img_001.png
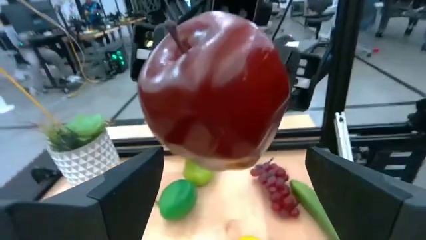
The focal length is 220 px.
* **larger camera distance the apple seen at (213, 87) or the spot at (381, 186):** apple seen at (213, 87)
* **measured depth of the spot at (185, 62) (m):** 0.09
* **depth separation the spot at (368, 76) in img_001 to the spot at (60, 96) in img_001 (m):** 0.79
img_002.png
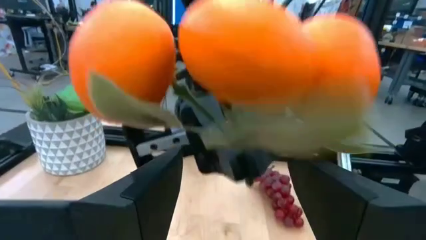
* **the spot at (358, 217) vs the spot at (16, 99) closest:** spot at (358, 217)
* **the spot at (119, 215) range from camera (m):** 0.05
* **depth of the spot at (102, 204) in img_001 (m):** 0.06
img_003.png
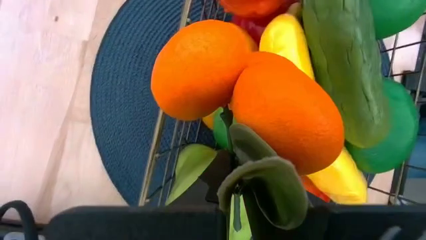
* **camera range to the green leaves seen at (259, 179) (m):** 0.07
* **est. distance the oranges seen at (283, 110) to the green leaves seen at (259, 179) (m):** 0.04
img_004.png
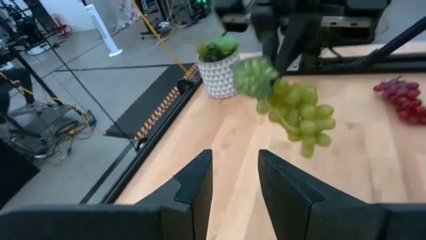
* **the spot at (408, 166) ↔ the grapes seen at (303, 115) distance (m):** 0.29
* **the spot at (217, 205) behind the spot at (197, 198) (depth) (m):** 0.35
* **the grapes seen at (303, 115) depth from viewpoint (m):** 0.25
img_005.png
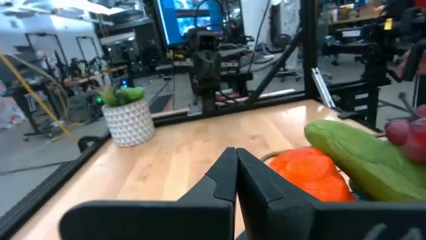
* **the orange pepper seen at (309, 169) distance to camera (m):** 0.17
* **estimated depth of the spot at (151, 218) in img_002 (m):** 0.07
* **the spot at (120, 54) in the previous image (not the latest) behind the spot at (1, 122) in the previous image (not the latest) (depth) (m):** 2.07
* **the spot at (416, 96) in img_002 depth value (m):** 4.07
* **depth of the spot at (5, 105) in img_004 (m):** 2.29
